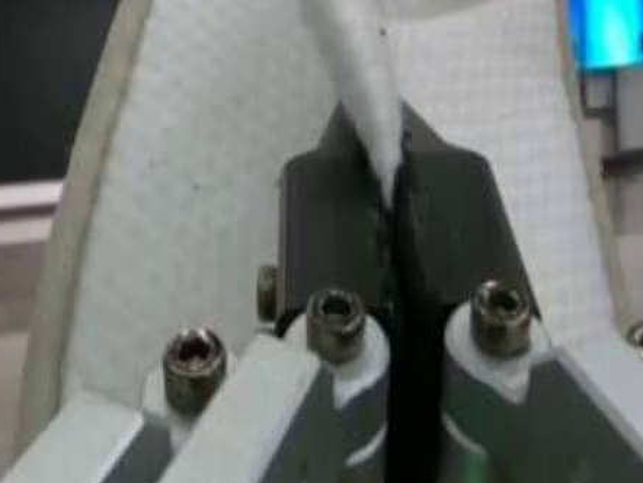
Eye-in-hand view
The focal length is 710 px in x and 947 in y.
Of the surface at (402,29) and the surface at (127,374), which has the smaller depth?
The surface at (127,374).
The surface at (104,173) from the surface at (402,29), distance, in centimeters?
Around 7.7 centimetres.
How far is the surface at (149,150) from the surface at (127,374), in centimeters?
Around 3.8 centimetres.
